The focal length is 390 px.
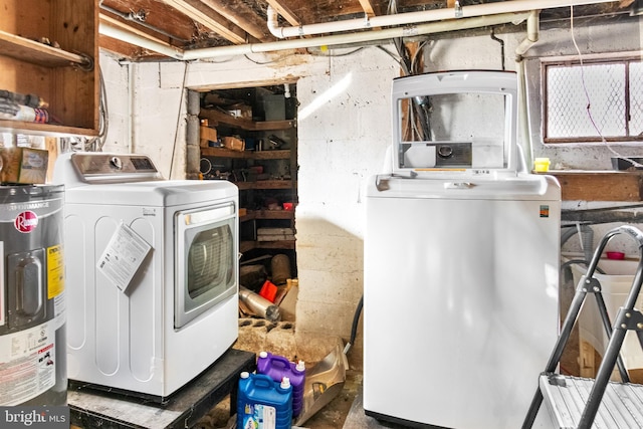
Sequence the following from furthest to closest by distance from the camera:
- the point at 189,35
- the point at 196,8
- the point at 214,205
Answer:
1. the point at 189,35
2. the point at 196,8
3. the point at 214,205

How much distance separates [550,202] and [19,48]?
7.58ft

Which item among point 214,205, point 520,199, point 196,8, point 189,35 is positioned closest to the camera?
point 520,199

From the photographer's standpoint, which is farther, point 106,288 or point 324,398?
point 324,398

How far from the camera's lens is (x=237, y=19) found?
244 centimetres

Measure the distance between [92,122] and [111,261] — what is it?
0.81 m

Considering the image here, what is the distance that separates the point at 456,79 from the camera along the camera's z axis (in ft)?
6.08

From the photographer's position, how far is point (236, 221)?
2148 mm

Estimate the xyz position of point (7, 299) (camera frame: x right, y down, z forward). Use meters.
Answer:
(-0.94, 0.26, 1.18)

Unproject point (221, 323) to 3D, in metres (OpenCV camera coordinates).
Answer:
(-0.51, 0.56, 2.01)

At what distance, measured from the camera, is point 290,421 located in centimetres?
192

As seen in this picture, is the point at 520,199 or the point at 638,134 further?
the point at 638,134

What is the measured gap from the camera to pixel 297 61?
9.38ft

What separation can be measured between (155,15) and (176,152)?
3.30ft

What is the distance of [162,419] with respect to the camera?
157cm

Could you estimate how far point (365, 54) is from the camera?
106 inches

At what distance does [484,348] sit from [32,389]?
1.63 metres

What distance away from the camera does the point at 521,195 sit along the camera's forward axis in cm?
155

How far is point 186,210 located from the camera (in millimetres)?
1688

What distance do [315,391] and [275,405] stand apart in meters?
0.61

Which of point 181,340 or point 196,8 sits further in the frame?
point 196,8

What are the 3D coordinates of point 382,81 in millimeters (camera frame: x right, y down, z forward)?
(412, -900, 2660)

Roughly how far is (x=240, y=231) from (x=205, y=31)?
7.36ft
